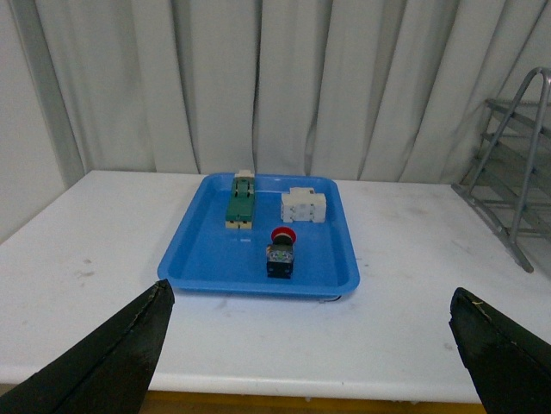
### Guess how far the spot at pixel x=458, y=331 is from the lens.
9.6 cm.

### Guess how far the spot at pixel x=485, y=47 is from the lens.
57.1 cm.

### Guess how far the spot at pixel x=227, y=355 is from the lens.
37.8 cm.

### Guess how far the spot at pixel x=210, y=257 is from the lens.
51.9 cm.

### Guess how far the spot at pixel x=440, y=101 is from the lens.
62.4 cm.

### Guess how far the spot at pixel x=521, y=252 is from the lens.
52.9 cm.

